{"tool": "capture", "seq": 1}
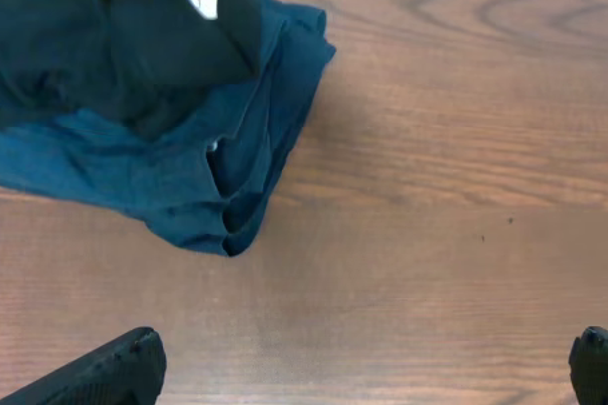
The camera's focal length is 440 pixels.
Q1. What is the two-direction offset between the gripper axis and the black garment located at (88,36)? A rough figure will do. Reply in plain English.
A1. 20 centimetres left and 4 centimetres up.

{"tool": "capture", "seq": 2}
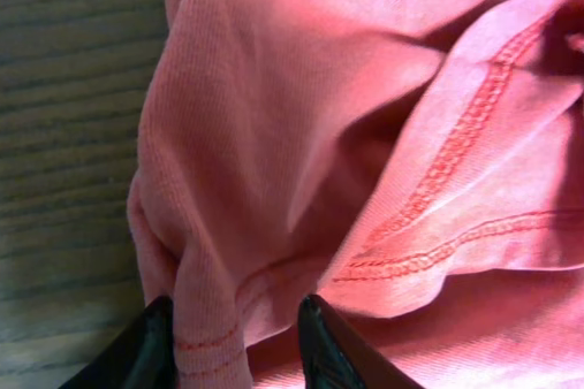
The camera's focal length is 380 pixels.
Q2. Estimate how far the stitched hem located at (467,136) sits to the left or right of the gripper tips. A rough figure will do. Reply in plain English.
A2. I'd say 6 centimetres right.

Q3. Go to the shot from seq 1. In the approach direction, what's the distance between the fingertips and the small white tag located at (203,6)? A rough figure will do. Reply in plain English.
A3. Close to 31 centimetres.

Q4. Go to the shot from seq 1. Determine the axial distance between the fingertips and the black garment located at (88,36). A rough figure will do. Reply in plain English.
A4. 25 centimetres or so.

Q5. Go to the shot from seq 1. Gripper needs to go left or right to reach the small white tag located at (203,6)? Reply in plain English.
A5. Left, no doubt.

